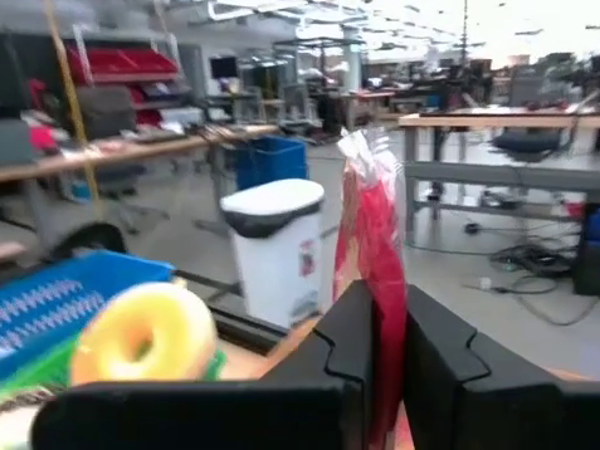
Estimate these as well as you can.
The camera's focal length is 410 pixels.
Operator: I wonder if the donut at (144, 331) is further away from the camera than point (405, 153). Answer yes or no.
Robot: no
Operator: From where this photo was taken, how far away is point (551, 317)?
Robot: approximately 171 cm
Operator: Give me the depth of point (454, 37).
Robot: approximately 462 cm
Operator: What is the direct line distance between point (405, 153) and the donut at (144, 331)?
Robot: approximately 245 cm
